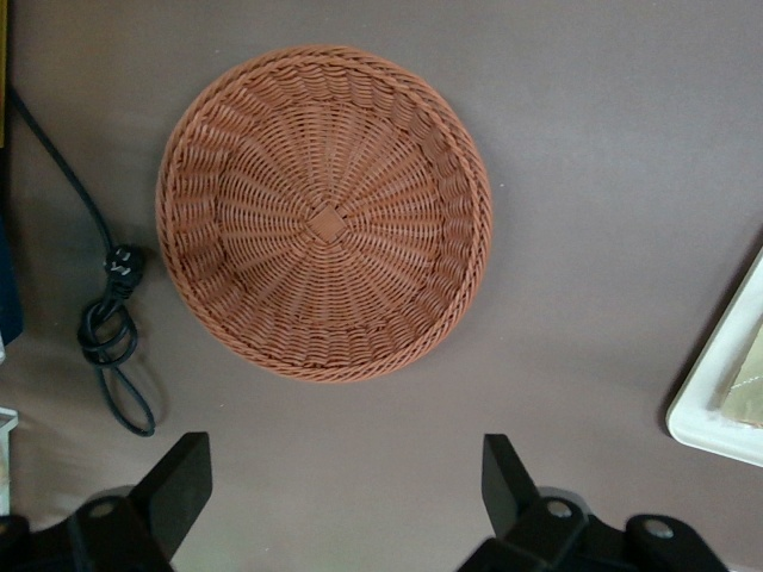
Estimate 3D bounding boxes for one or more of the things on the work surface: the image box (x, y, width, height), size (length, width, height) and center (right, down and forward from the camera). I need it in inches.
- round wicker basket: [156, 45, 335, 338]; [11.1, 11.1, 2.2]; [-2.0, -2.2, 16.8] in
- black power cord: [8, 87, 148, 350]; [14.0, 3.8, 1.3]; [-11.2, -0.7, 18.3] in

